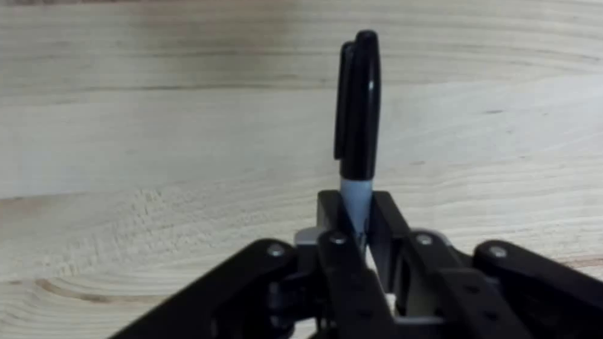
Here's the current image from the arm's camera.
<question>Quick one: the point at (x=444, y=133) nearer the lens than the pen @ (x=360, y=115)? (yes/no)</question>
<answer>No</answer>
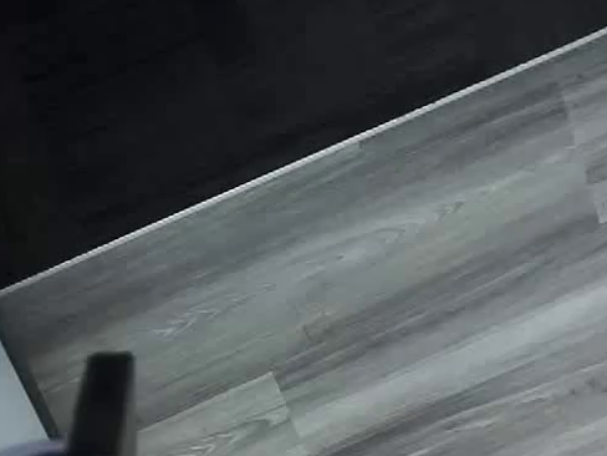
<question>Quick one: the point at (x=562, y=374) nearer the lens than the point at (x=131, y=3)? (yes/no)</question>
<answer>No</answer>
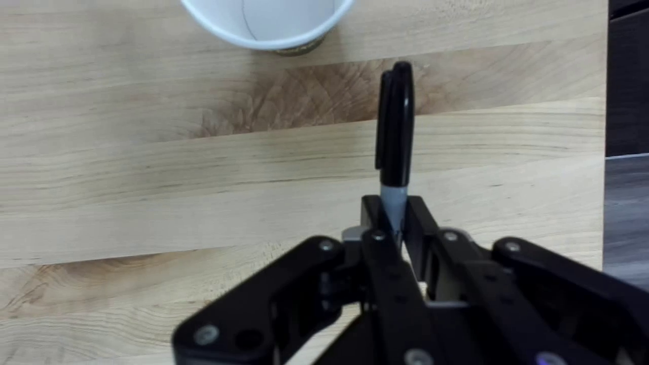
<question>Quick one: the point at (x=516, y=80) nearer the lens than the pen @ (x=398, y=132)? (yes/no)</question>
<answer>No</answer>
